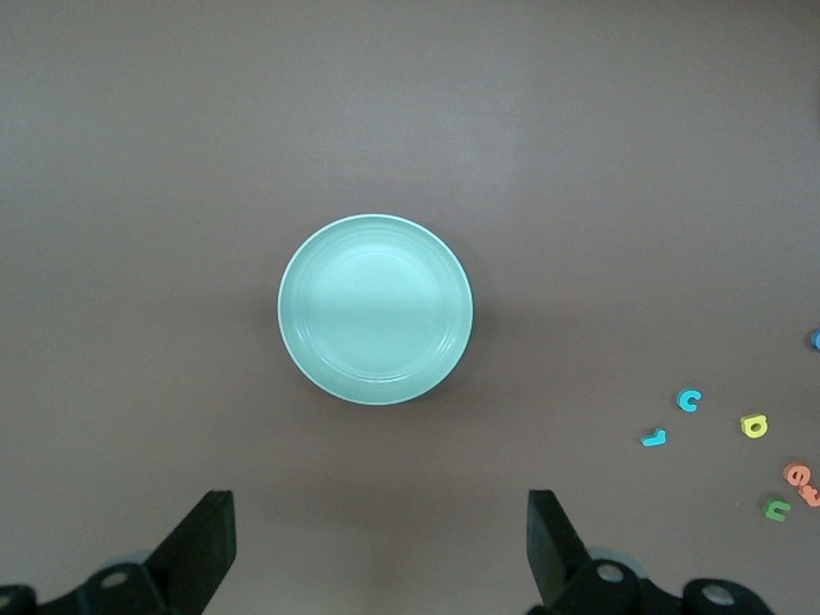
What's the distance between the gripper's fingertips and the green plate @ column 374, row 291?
36.9 cm
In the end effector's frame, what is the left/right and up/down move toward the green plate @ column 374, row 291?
left by 3.1 cm, up by 5.3 cm
